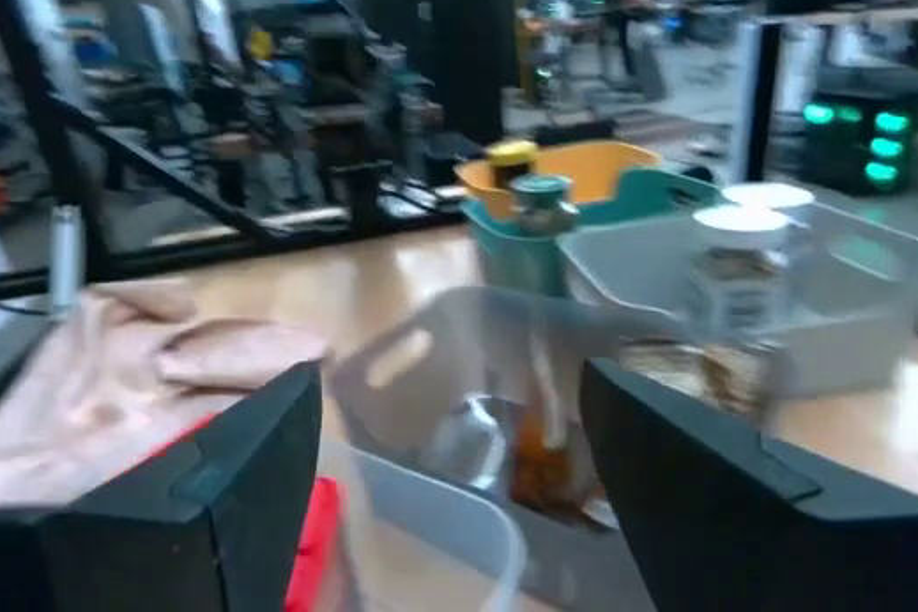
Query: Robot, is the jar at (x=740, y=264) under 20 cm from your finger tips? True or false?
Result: False.
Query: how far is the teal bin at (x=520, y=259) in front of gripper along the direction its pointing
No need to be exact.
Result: The teal bin at (x=520, y=259): 14 in.
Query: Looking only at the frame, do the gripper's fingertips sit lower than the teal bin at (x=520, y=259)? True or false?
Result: True.
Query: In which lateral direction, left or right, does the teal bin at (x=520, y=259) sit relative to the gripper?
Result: Going by the photo, right.
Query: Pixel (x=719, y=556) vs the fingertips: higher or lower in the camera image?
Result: Pixel (x=719, y=556) is lower in the camera image.
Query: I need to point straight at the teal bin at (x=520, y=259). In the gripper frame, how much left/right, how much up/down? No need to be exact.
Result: Move the gripper 4 in right and 3 in down.
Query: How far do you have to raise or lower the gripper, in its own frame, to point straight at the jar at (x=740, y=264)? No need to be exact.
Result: For the arm to point straight at the jar at (x=740, y=264), its up/down shift in the gripper's own frame is 2 in down.
